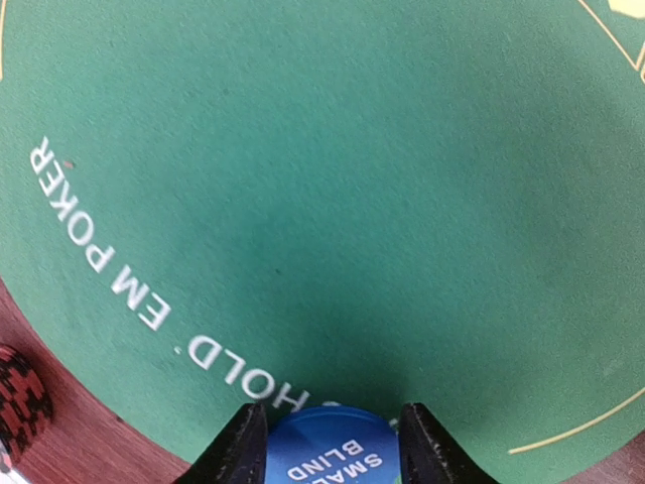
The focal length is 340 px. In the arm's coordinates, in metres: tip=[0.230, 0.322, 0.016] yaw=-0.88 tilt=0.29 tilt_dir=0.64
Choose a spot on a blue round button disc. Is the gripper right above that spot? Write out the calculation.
Blue round button disc: pixel (324, 444)
Going straight down, the gripper lands at: (332, 422)
Gap right in the image: about -0.002 m
Gap up in the image: about -0.007 m
Image right, in the arm's axes = (cos(yaw), sin(yaw)) = (cos(-0.88), sin(-0.88)) = (0.637, -0.771)
Image up, in the arm's axes = (-sin(yaw), cos(yaw)) = (0.771, 0.637)
Move = gap right * image right + gap up * image up = -0.002 * (0.637, -0.771) + (-0.007) * (0.771, 0.637) = (-0.007, -0.003) m
Goal = tip + move = (0.230, 0.322) + (-0.007, -0.003) = (0.223, 0.319) m
Length of the move = sqrt((-0.007)^2 + (-0.003)^2) = 0.008 m
Lined up (within 0.02 m)? 0.008 < 0.02, so yes
